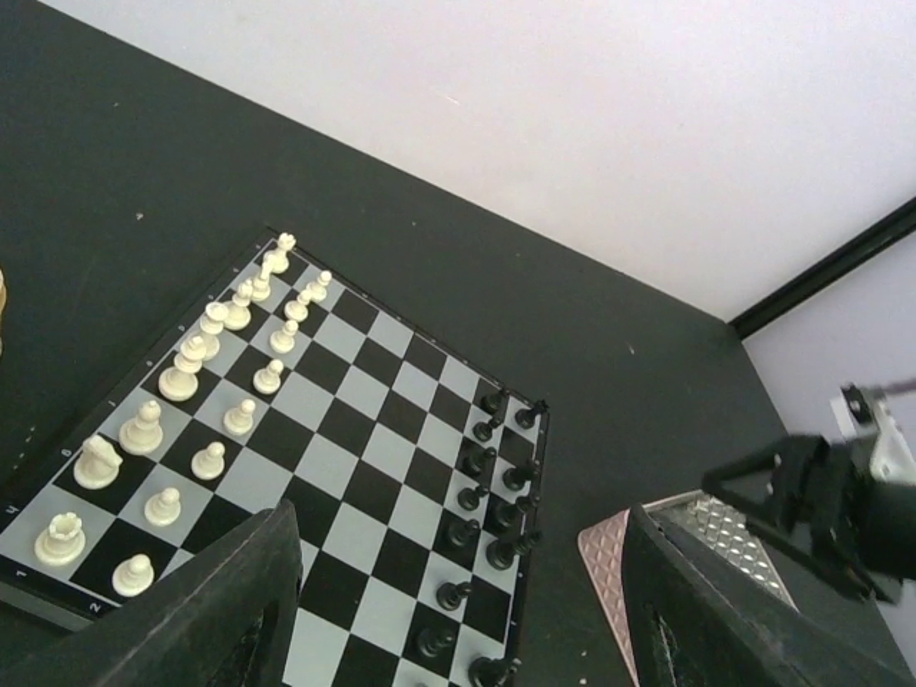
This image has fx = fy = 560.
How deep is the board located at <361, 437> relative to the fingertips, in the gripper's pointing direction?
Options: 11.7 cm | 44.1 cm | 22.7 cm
22.7 cm
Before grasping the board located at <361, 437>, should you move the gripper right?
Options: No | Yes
No
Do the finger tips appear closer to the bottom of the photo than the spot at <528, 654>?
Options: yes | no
no
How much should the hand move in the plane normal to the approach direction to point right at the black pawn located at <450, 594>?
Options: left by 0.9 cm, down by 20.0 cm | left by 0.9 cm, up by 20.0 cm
left by 0.9 cm, down by 20.0 cm
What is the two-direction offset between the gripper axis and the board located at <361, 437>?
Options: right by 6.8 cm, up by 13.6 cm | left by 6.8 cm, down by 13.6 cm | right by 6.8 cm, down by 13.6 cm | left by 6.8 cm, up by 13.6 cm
left by 6.8 cm, down by 13.6 cm
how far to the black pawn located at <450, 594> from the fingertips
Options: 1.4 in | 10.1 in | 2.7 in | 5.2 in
10.1 in
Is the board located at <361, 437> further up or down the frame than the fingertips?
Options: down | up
up
